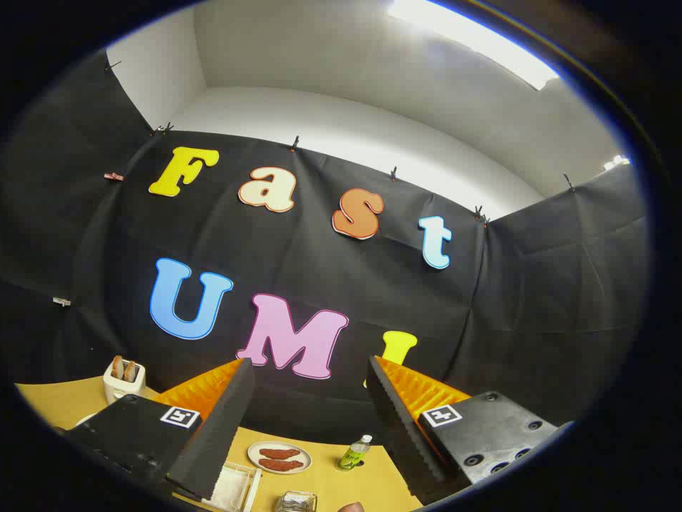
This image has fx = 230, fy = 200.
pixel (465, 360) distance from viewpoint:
31 in
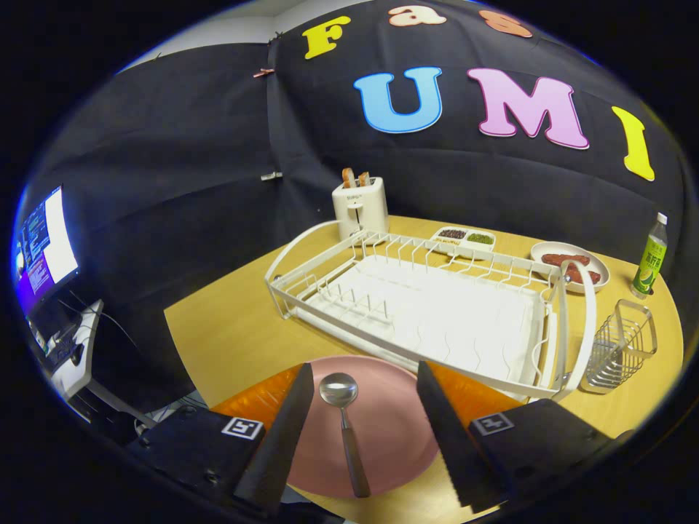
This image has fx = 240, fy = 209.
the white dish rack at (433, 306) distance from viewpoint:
13 in
